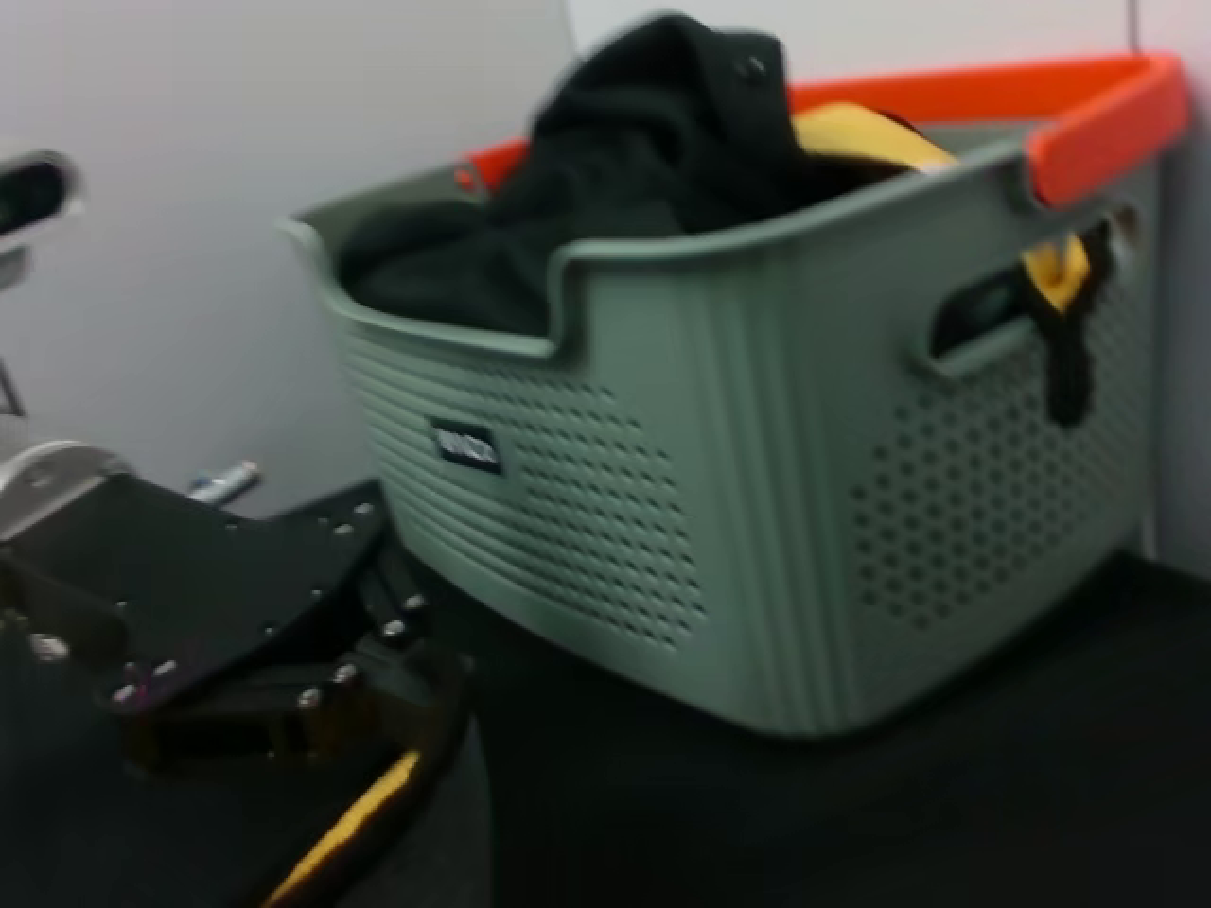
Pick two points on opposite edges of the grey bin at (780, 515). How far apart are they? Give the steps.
Real size ≈ 35.4 cm
Edge pixels: (378, 473), (1153, 409)
Size in the image = sqrt((1153 - 378)^2 + (473 - 409)^2) = 778 px
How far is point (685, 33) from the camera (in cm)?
42.9
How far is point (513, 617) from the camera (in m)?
0.506
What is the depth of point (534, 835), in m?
0.382
